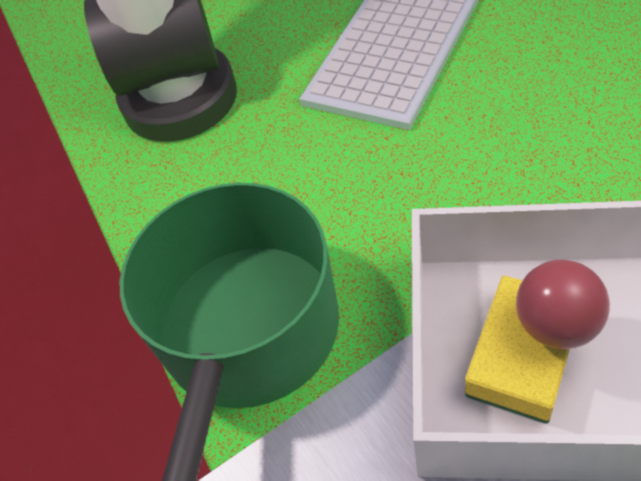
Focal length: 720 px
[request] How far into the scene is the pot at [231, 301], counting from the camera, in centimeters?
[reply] 66.6
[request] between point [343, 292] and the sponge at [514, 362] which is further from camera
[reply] point [343, 292]
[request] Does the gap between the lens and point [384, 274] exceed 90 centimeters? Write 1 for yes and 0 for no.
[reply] 0
